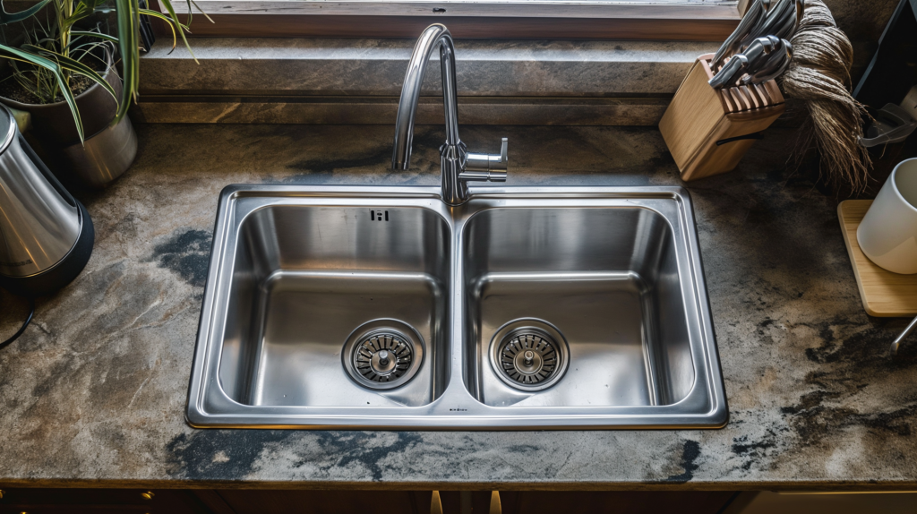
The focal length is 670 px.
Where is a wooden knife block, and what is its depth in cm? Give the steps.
Pixel: (716, 122)
Endpoints: (670, 151), (775, 82)
Apparent size = √((775 - 670)² + (151 - 82)²) = 126 px
Real size ≈ 18.6 cm
Distance from the camera = focal length × real size / apparent size = 670 × 18.6 / 126 = 98.9 cm
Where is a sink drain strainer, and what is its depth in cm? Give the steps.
Pixel: (382, 354)
Endpoints: (344, 362), (423, 346)
Apparent size = √((423 - 344)² + (362 - 346)²) = 81 px
Real size ≈ 12.5 cm
Distance from the camera = focal length × real size / apparent size = 670 × 12.5 / 81 = 103.4 cm
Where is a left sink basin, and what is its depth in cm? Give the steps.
Pixel: (332, 303)
Endpoints: (211, 306), (448, 299)
Apparent size = √((448 - 211)² + (306 - 299)²) = 237 px
Real size ≈ 37.3 cm
Distance from the camera = focal length × real size / apparent size = 670 × 37.3 / 237 = 105.4 cm
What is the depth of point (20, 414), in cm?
81.3
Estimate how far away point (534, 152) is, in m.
1.097
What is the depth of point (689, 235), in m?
0.989
